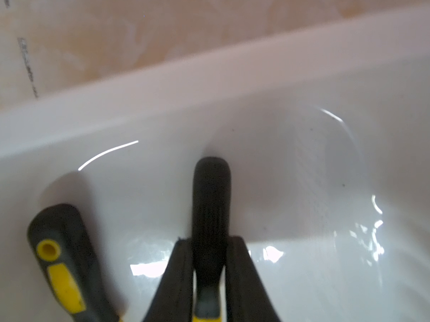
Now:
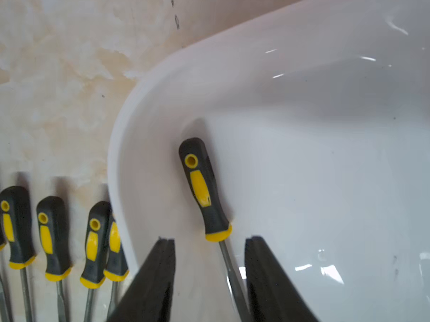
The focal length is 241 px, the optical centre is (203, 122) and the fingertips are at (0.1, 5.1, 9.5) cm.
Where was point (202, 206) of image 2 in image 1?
[73, 312]
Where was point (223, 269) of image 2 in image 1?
out of view
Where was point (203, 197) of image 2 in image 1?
[73, 301]
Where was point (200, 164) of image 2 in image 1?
[65, 254]
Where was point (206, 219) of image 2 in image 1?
out of view
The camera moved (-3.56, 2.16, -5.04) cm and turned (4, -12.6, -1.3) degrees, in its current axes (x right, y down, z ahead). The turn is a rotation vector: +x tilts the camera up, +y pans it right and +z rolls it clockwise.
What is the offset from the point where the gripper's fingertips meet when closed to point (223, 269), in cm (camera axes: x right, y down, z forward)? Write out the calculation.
In image 1: out of view, so can't triangulate
Depth ≈ 16.3 cm
Right of the camera ≈ 1.3 cm
Down from the camera ≈ 9.3 cm
Offset = (right, down, depth) - fingertips = (1.3, 9.3, 16.3) - (0.1, 5.1, 9.5) = (1.2, 4.2, 6.8) cm
Between the fingers? no
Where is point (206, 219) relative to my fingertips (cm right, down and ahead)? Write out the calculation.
In image 1: out of view, so can't triangulate
Depth ≈ 15.2 cm
Right of the camera ≈ 0.1 cm
Down from the camera ≈ 5.7 cm
Offset = (right, down, depth) - fingertips = (0.1, 5.7, 15.2) - (0.1, 5.1, 9.5) = (0.0, 0.6, 5.7) cm
Between the fingers? no
